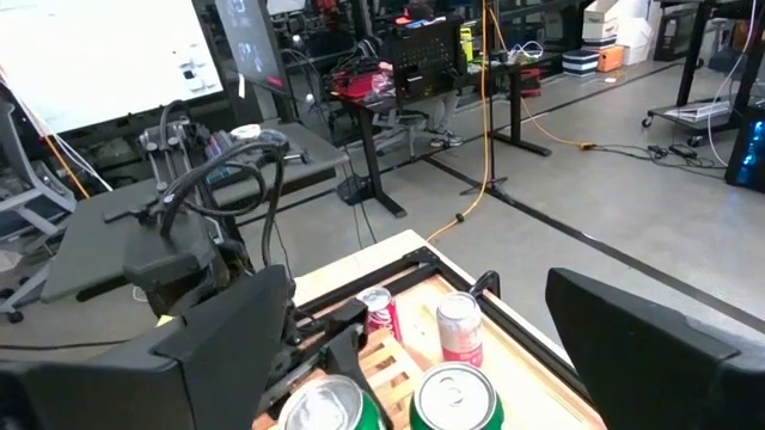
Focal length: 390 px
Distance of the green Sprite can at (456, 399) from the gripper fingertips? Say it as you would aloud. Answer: One hundred eighty-four millimetres
